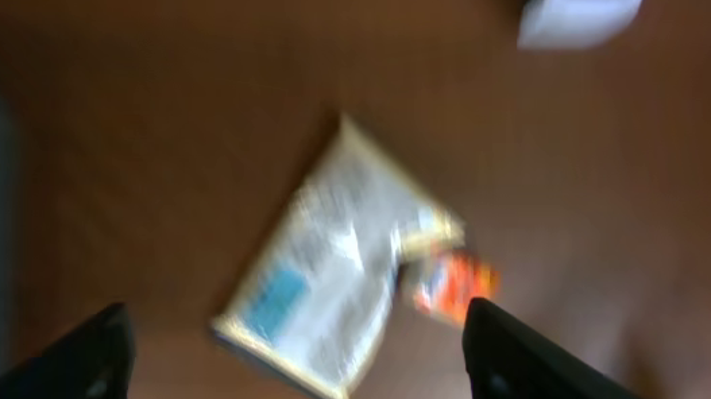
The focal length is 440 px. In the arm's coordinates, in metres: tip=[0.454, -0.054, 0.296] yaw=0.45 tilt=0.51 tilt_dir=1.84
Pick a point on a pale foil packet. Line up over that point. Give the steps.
Pale foil packet: pixel (308, 310)
Going straight down, the gripper lands at: (267, 222)
Error right in the image ≈ 0.035 m
Error up in the image ≈ -0.072 m
Image right, in the arm's axes = (cos(yaw), sin(yaw)) = (cos(0.45), sin(0.45)) = (0.900, 0.435)
Image up, in the arm's axes = (-sin(yaw), cos(yaw)) = (-0.435, 0.900)
Move = error right × image right + error up × image up = 0.035 × (0.900, 0.435) + (-0.072) × (-0.435, 0.900) = (0.063, -0.050) m
Target = tip + move = (0.454, -0.054) + (0.063, -0.050) = (0.517, -0.104) m
Length of the move = √(0.063² + (-0.050)²) = 0.080 m
Lined up already (within 0.02 m)? 0.080 ≥ 0.02, so no
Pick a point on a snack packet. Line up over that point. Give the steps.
Snack packet: pixel (445, 278)
Going straight down, the gripper lands at: (267, 222)
Error right in the image ≈ 0.155 m
Error up in the image ≈ -0.046 m
Image right, in the arm's axes = (cos(yaw), sin(yaw)) = (cos(0.45), sin(0.45)) = (0.900, 0.435)
Image up, in the arm's axes = (-sin(yaw), cos(yaw)) = (-0.435, 0.900)
Move = error right × image right + error up × image up = 0.155 × (0.900, 0.435) + (-0.046) × (-0.435, 0.900) = (0.160, 0.026) m
Target = tip + move = (0.454, -0.054) + (0.160, 0.026) = (0.614, -0.028) m
Length of the move = √(0.160² + 0.026²) = 0.162 m
Lined up already (within 0.02 m)? 0.162 ≥ 0.02, so no
